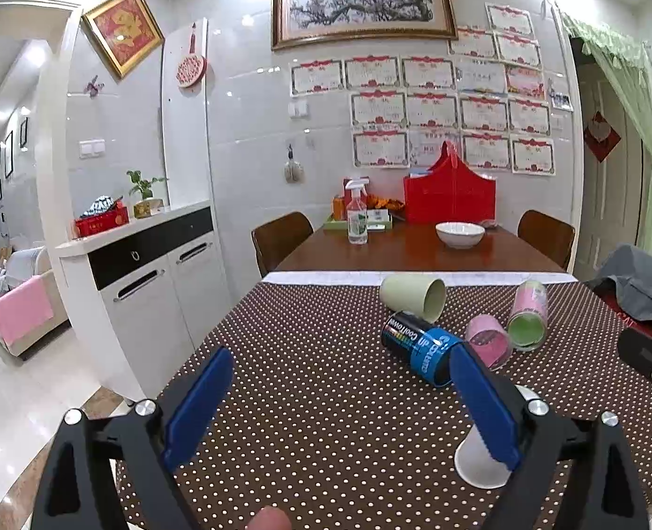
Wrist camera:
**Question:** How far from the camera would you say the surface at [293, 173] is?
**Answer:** around 1475 millimeters

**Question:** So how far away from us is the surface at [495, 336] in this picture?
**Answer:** around 336 millimeters

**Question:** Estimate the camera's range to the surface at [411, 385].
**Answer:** around 344 millimeters

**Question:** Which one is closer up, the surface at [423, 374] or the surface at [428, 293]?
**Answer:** the surface at [423, 374]

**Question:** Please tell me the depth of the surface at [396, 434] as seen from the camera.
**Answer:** around 272 millimeters

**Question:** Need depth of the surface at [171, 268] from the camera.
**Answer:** around 1280 millimeters

